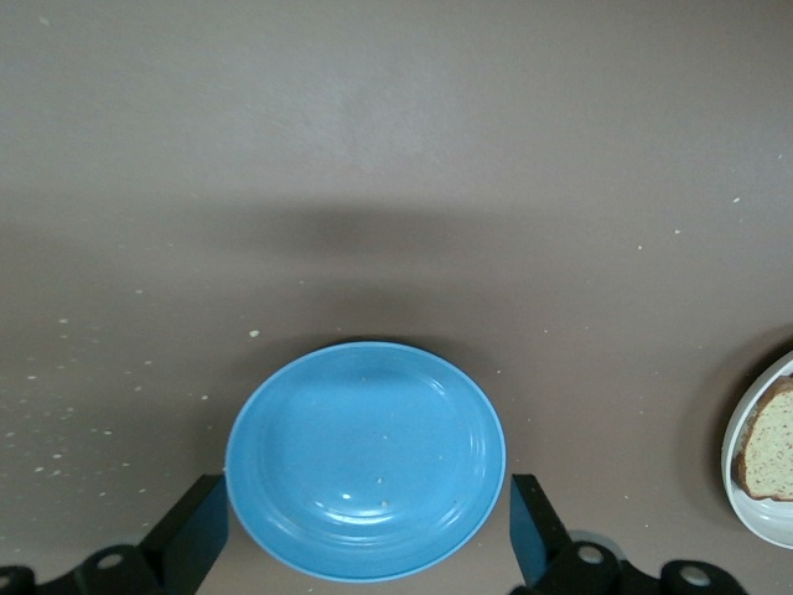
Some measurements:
Operator: Pushing the slice at pixel column 763, row 461 leftward: does that bring it nearer the image centre?
Robot: Yes.
Operator: To turn away from the slice at pixel column 763, row 461, should the wrist camera pan left or right?
Robot: Left.
